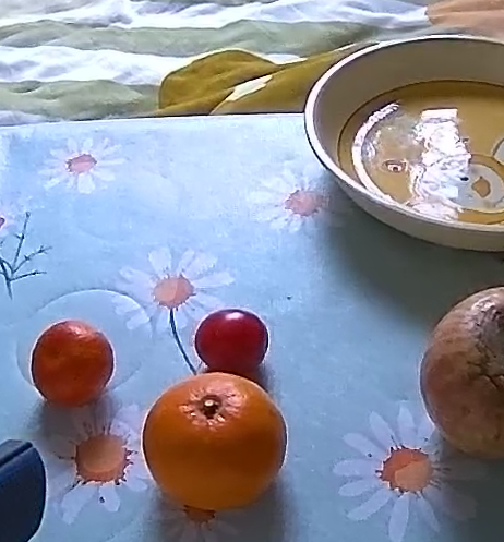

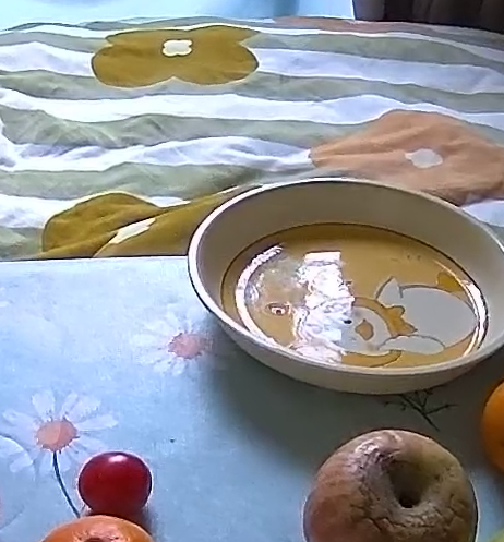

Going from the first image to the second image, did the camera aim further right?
yes

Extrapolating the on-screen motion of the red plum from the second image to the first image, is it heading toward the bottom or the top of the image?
the top

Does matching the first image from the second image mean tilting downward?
yes

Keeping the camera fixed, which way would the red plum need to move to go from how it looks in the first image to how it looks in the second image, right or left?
left

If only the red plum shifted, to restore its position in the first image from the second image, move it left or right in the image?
right

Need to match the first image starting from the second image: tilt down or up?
down

